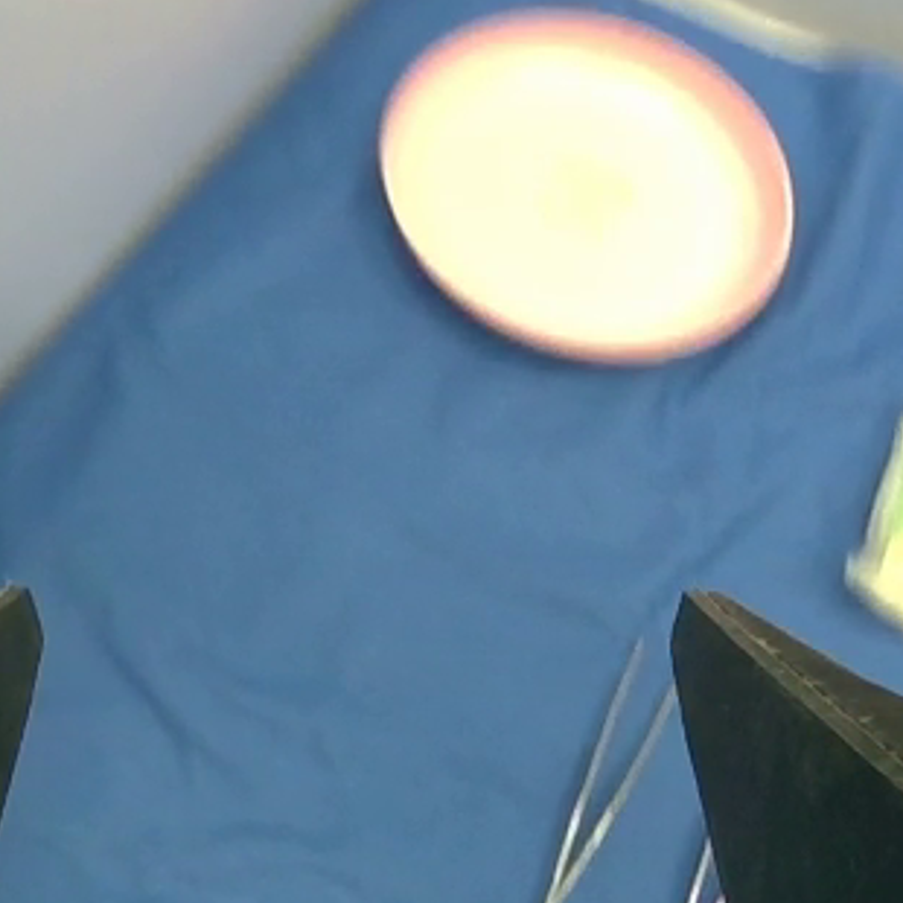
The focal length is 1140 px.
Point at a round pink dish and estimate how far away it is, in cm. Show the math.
Location: (584, 173)
Opposite edges: (385, 186), (787, 186)
Apparent size = 787 − 385 = 402 px
Real size ≈ 20.0 cm
Depth = focal length × real size ÷ apparent size = 1140 × 20.0 ÷ 402 = 56.7 cm
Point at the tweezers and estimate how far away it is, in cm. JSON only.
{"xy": [578, 849], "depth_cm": 43.0}
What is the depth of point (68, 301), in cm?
52.5
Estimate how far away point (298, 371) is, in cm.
51.0
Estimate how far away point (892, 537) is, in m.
0.47
